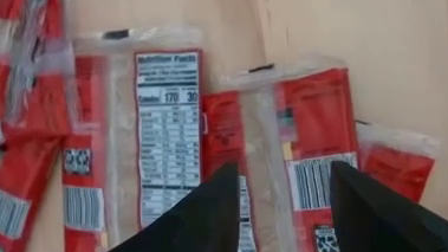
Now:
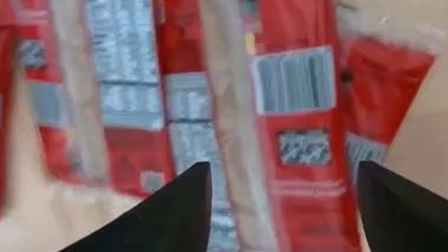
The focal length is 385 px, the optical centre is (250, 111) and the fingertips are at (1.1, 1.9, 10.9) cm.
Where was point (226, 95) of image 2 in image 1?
[264, 195]
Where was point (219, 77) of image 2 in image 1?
[258, 180]
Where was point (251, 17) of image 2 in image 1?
[287, 129]
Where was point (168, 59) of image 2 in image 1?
[209, 165]
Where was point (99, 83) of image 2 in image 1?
[141, 187]
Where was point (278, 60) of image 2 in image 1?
[312, 164]
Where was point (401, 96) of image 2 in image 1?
[411, 193]
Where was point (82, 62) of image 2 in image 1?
[128, 167]
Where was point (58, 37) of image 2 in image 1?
[109, 145]
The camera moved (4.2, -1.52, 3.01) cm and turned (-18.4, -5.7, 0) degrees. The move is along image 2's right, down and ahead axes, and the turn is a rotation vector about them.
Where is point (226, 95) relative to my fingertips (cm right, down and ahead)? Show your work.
Same point in image 1: (264, 195)
Lens distortion: small
With the camera's turn undone = (264, 195) rotated by (18.4, 5.7, 0) degrees = (302, 70)
Shift in x = 302 - 226 = 76 px
Pixels from centre = 302 - 250 = 52 px
Depth = (focal length · move right - pixels from centre · move ahead) / shift = (385 · 4.2 - 52 · 3.01) / 76 = (1617 - 156.52) / 76 = 1460.48 / 76 = 19.2 cm
Right of the camera = (x - centre x) · depth / focal length = (226 - 250) · 19.2 / 385 = -1.2 cm
Down from the camera = (y - centre y) · depth / focal length = (95 - 111) · 19.2 / 385 = -0.8 cm
From the fingertips = (right, down, depth) - fingertips = (-1.2, -0.8, 19.2) - (1.1, 1.9, 10.9) = (-2.3, -2.7, 8.3) cm
If I closed now, would that point be between the fingertips? no
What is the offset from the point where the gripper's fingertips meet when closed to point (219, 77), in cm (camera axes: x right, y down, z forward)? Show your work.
Same point in image 1: (258, 180)
Lens distortion: small
With the camera's turn undone = (258, 180) rotated by (18.4, 5.7, 0) degrees = (297, 55)
Shift in x = 297 - 219 = 78 px
Pixels from centre = 297 - 250 = 47 px
Depth = (focal length · move right - pixels from centre · move ahead) / shift = (385 · 4.2 - 47 · 3.01) / 78 = (1617 - 141.47) / 78 = 1475.53 / 78 = 18.9 cm
Right of the camera = (x - centre x) · depth / focal length = (219 - 250) · 18.9 / 385 = -1.5 cm
Down from the camera = (y - centre y) · depth / focal length = (77 - 111) · 18.9 / 385 = -1.7 cm
From the fingertips = (right, down, depth) - fingertips = (-1.5, -1.7, 18.9) - (1.1, 1.9, 10.9) = (-2.6, -3.6, 8.0) cm
If I closed now, would that point be between the fingertips? no
